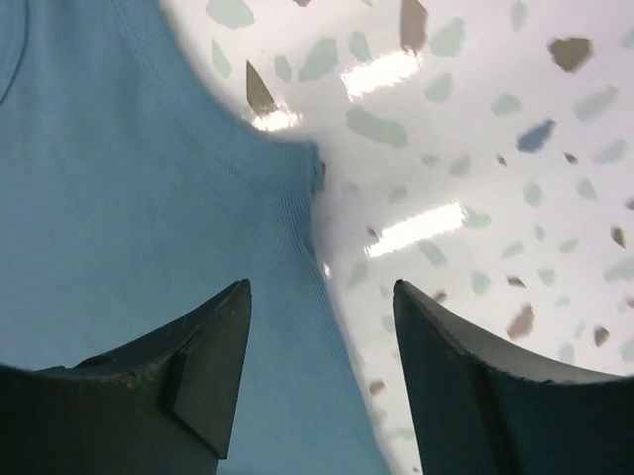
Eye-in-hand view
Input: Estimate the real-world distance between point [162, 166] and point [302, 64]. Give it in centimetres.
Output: ~8.2 cm
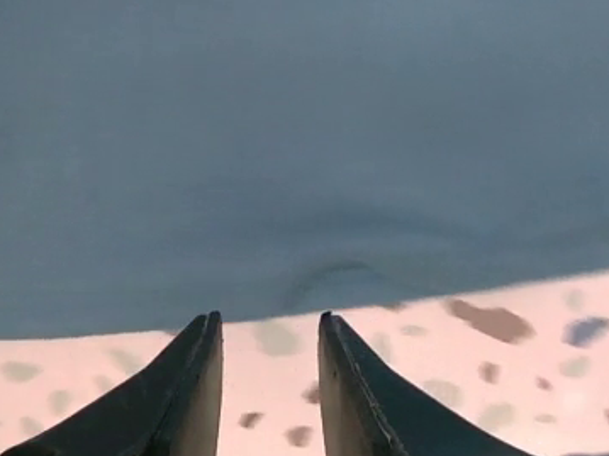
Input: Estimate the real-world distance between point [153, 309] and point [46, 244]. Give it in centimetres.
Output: ~4.7 cm
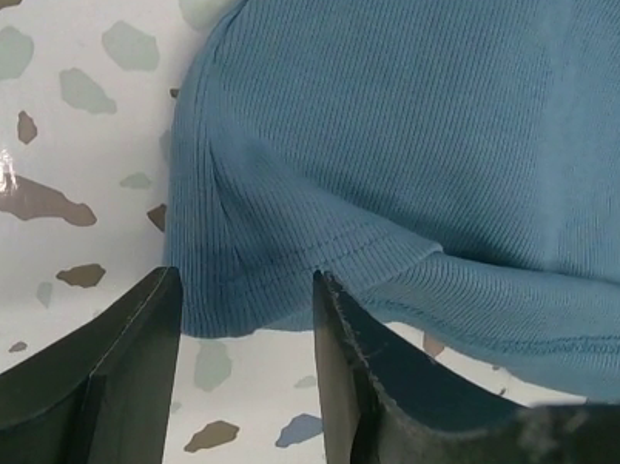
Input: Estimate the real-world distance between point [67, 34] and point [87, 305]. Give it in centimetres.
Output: ~8.0 cm
